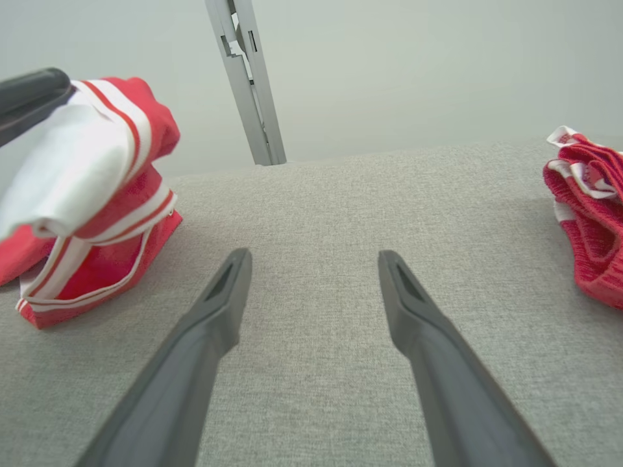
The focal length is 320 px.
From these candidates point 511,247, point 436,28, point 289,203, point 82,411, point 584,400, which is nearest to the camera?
point 584,400

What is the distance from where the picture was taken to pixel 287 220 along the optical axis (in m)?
0.29

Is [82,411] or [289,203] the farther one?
[289,203]

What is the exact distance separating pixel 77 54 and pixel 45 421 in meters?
0.72

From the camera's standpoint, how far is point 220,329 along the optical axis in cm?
8.0

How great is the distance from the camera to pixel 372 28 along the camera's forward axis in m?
0.56

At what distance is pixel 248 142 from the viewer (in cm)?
70.0

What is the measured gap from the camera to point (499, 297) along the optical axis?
0.19 m

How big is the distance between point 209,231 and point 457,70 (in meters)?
0.54

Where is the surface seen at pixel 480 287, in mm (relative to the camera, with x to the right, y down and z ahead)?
(103, 33, 198)

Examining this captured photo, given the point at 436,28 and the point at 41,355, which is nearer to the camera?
the point at 41,355

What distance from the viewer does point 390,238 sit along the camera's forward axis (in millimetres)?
247

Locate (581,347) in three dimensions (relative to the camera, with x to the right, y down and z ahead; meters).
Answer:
(0.136, 0.058, 0.161)

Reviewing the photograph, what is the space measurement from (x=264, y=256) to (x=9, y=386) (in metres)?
0.19

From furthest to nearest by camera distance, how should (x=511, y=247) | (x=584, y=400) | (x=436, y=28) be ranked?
1. (x=436, y=28)
2. (x=511, y=247)
3. (x=584, y=400)

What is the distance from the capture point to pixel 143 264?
0.842 feet

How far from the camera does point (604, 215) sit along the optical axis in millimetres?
171

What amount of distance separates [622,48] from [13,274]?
2.988ft

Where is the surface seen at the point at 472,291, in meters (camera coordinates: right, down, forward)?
(0.097, 0.035, 0.197)

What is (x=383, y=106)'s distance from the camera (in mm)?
631

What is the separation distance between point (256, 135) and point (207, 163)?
0.13 metres

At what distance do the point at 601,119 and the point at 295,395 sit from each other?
29.66 inches

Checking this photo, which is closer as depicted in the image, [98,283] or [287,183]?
[98,283]
